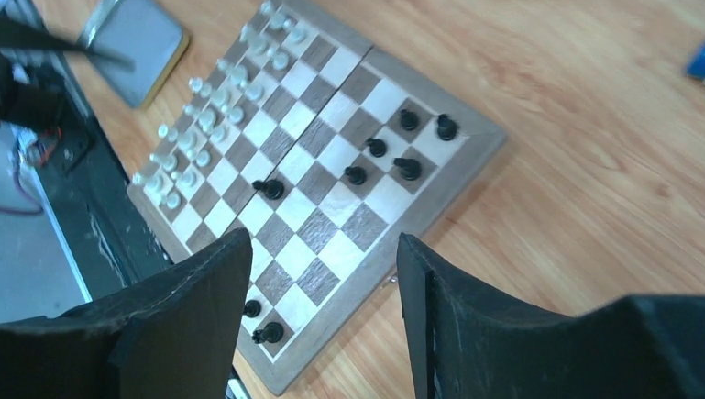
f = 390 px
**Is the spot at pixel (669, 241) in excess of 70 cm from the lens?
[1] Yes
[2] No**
[2]

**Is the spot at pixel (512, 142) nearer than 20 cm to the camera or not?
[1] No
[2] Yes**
[1]

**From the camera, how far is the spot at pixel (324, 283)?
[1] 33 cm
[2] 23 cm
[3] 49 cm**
[1]

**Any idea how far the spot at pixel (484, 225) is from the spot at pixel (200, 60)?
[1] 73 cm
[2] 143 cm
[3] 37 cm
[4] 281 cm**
[3]

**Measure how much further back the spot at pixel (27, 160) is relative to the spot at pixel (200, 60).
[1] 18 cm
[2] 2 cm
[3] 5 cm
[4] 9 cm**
[4]

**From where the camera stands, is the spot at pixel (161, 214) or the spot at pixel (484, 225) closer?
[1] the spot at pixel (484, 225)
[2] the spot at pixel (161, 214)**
[1]

